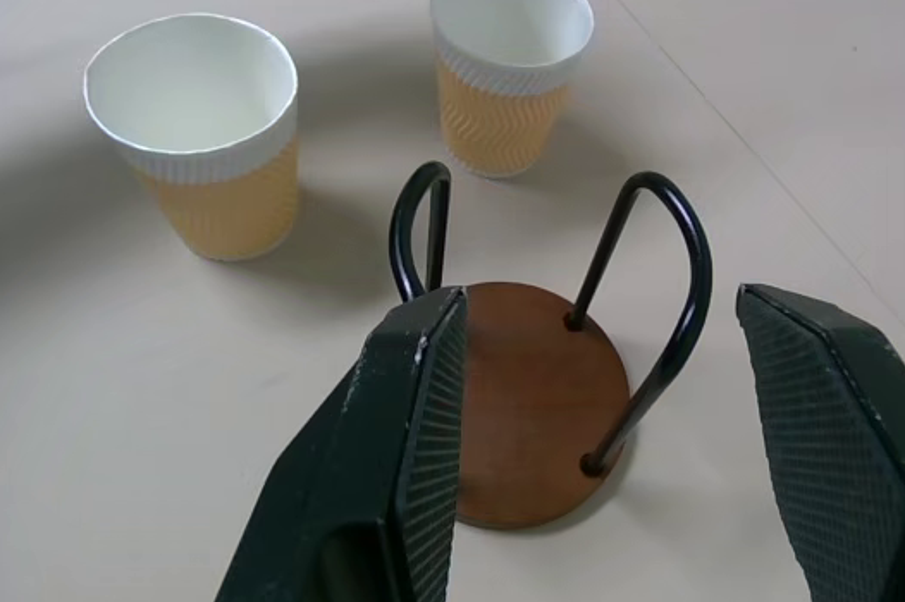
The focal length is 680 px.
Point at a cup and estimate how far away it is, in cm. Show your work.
Pixel: (190, 92)
Endpoints: (144, 24), (293, 222)
Apparent size = sqrt((293 - 144)**2 + (222 - 24)**2) = 248 px
True size ~ 9.6 cm
Distance = focal length * true size / apparent size = 680 * 9.6 / 248 = 26.3 cm
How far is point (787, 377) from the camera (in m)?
0.09
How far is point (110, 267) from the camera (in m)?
0.28
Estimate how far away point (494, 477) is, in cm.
26.3
